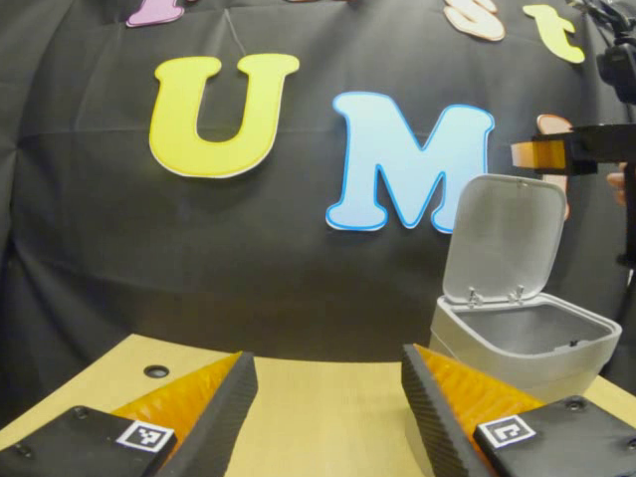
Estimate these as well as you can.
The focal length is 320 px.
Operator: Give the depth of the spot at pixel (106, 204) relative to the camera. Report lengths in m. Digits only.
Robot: 0.694
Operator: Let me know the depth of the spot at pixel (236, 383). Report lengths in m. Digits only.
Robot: 0.121
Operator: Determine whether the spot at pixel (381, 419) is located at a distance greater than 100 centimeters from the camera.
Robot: No.
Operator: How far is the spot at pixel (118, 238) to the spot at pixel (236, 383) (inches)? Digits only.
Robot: 29.8
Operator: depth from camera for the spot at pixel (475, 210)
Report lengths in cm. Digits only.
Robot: 44.1
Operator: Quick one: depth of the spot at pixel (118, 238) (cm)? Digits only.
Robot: 70.7
